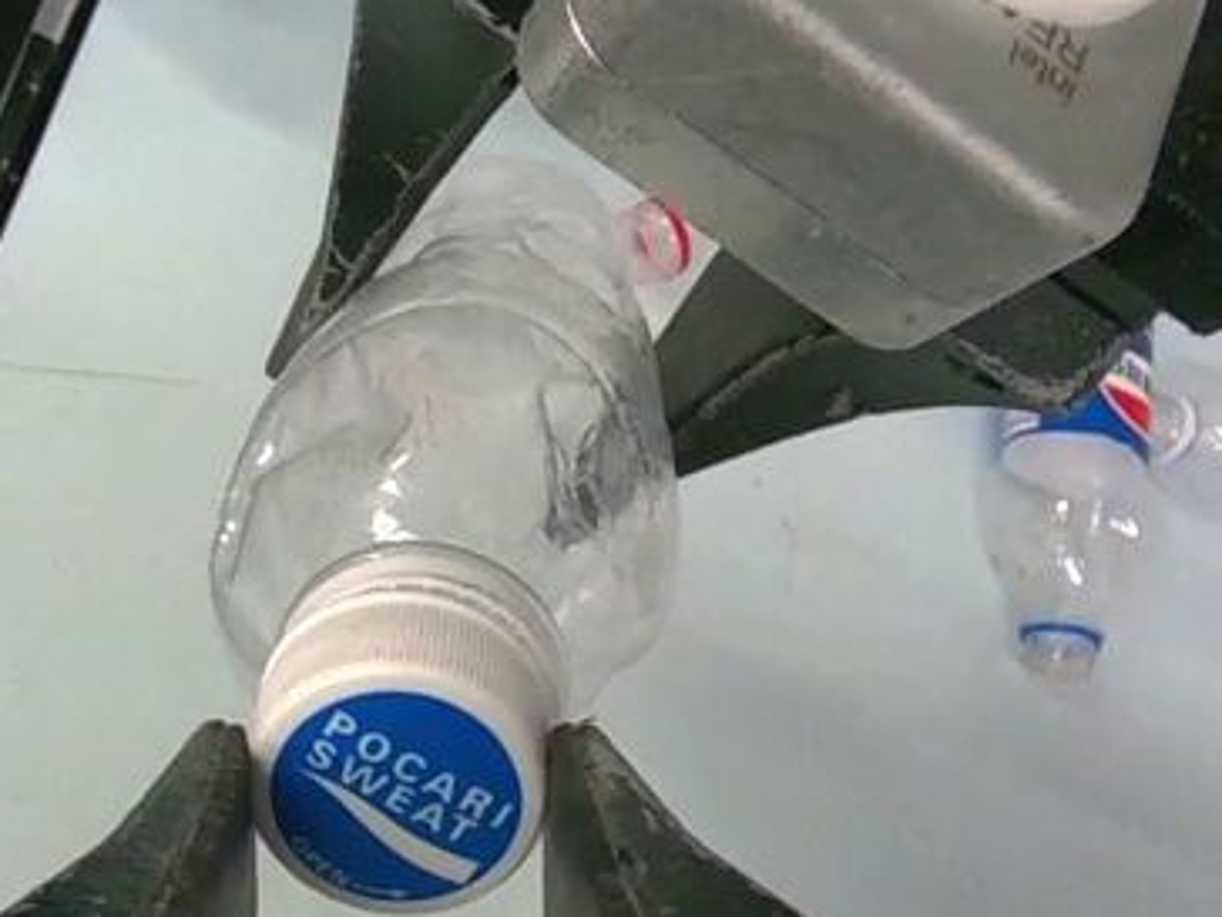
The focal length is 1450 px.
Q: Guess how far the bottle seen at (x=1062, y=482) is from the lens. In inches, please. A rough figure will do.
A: 23 inches
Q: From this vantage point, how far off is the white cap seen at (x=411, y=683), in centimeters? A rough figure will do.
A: 13 centimeters
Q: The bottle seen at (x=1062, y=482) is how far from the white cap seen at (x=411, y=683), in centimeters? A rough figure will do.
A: 52 centimeters
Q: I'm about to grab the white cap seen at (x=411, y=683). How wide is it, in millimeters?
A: 28 millimeters
